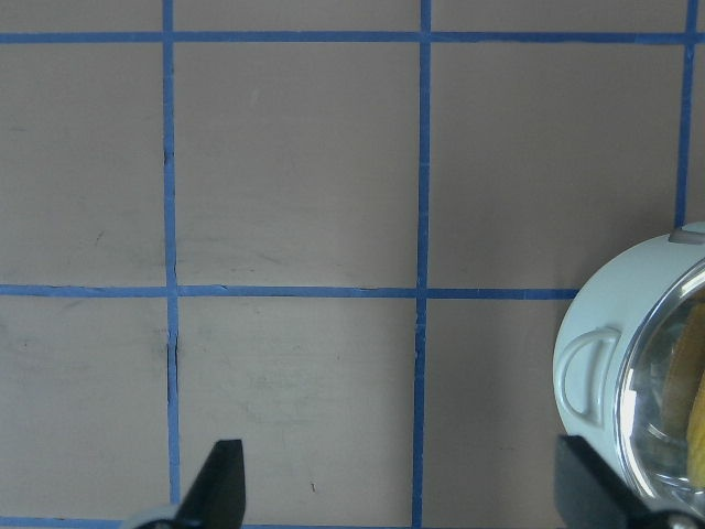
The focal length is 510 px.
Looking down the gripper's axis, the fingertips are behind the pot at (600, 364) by 206 mm.
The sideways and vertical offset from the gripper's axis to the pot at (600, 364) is 166 mm to the right and 36 mm down.
